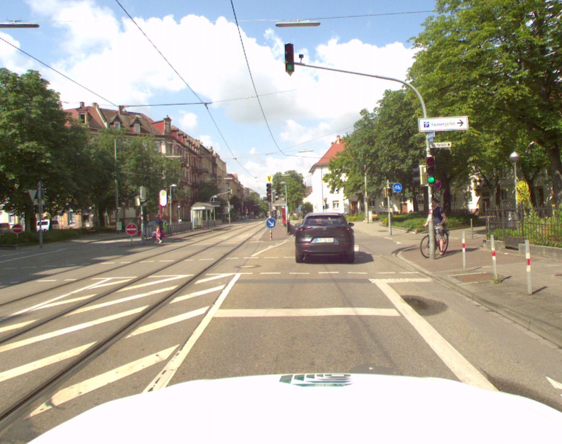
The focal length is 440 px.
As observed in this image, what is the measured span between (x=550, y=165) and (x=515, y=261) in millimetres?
13748

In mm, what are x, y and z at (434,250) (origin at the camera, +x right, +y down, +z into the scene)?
(4899, 877, 13547)

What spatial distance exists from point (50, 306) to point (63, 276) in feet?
16.4

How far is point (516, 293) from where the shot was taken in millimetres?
6998

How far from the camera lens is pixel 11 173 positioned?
33188mm

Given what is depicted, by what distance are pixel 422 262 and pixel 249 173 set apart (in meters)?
15.2

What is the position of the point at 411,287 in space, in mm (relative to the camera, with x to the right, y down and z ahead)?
(2650, 1287, 8688)

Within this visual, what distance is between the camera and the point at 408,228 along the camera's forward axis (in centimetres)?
2980

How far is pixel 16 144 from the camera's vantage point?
33.1 meters

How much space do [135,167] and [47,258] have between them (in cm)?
3293

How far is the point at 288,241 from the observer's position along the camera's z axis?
79.4 feet

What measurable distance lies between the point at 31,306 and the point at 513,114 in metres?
20.8

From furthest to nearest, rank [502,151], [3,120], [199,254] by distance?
[502,151] > [3,120] > [199,254]

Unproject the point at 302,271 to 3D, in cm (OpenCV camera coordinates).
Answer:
(60, 124, 1124)

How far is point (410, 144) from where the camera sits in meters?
31.8

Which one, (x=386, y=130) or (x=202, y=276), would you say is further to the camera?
(x=386, y=130)

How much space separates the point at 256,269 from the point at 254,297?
379cm

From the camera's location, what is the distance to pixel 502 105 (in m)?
20.0

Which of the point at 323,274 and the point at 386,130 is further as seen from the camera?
the point at 386,130

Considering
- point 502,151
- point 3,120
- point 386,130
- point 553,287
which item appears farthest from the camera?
point 502,151

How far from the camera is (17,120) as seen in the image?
118 feet

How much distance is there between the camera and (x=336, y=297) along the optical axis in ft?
25.5

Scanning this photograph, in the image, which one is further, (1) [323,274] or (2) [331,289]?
(1) [323,274]
